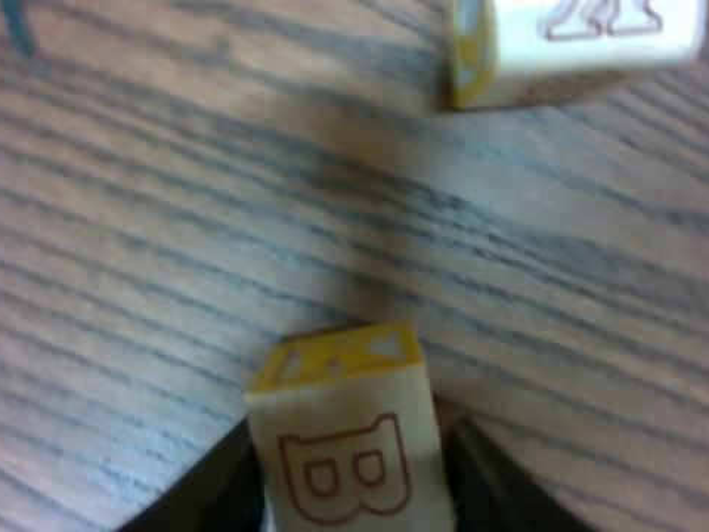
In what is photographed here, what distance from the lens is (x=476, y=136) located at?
99 millimetres

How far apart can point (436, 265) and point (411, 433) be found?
0.125ft

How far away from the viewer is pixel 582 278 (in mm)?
102

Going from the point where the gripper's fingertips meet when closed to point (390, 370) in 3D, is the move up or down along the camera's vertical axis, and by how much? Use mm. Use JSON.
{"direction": "up", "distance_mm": 18}

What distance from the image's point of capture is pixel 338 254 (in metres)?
0.102

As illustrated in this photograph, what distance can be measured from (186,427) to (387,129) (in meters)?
0.079

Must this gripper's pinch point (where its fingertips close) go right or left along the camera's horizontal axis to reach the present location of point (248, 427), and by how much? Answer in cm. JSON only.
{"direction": "left", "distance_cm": 1.7}

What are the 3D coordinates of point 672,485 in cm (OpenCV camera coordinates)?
(7.2, 4.9, 10.7)

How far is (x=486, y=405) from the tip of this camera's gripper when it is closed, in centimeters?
3.1

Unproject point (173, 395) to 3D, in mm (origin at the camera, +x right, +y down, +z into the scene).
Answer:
(-40, 29, 107)

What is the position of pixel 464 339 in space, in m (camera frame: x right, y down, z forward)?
(0.024, 0.016, 0.104)

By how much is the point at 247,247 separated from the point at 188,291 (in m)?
0.016

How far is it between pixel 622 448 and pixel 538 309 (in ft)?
0.123

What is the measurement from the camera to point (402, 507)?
0.077 metres

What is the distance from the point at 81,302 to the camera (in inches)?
4.11

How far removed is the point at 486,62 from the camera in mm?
73

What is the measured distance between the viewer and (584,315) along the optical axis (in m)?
0.103

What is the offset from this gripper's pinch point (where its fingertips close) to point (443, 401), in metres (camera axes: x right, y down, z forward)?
(0.020, -0.005, 0.011)

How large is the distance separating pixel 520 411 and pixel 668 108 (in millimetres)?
71

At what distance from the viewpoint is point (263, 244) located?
4.02 inches

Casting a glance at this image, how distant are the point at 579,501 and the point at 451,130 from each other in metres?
0.088

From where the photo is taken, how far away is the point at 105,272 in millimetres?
104
